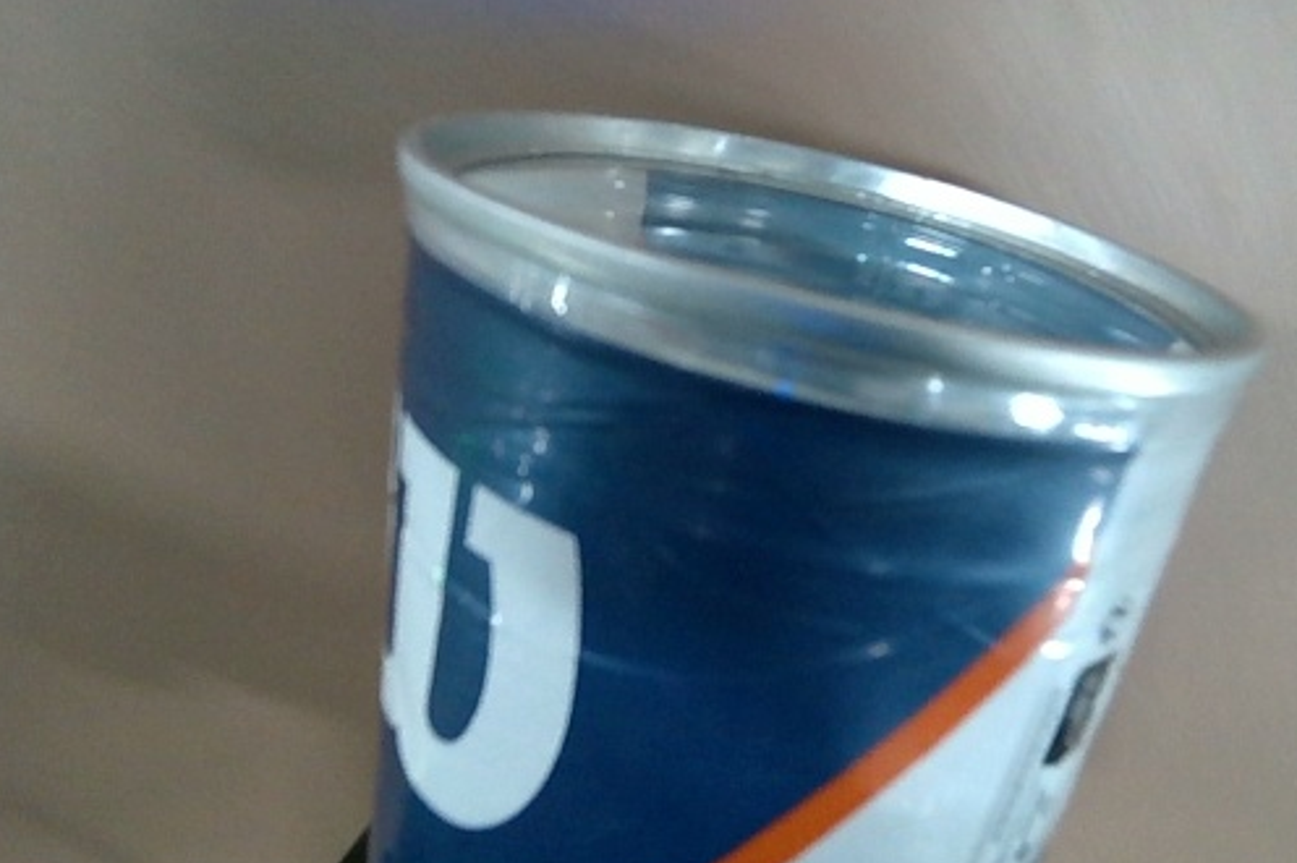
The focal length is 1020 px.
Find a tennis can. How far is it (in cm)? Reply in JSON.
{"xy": [780, 644], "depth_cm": 8.3}
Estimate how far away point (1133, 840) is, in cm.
17.2
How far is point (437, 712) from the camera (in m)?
0.090
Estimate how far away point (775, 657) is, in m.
0.083
